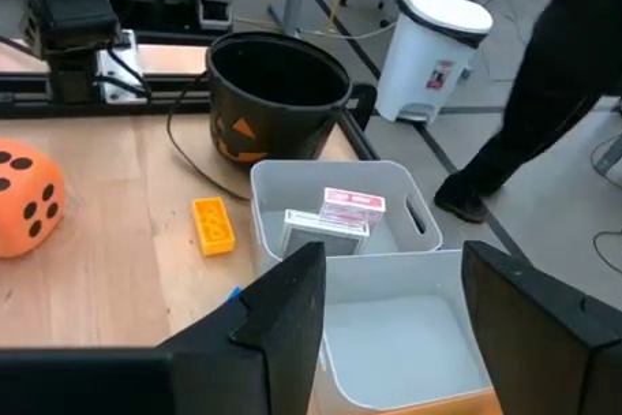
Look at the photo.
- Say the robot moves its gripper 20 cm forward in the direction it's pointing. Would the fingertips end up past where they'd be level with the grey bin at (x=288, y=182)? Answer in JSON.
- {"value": false}
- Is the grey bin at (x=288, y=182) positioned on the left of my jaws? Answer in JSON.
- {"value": true}
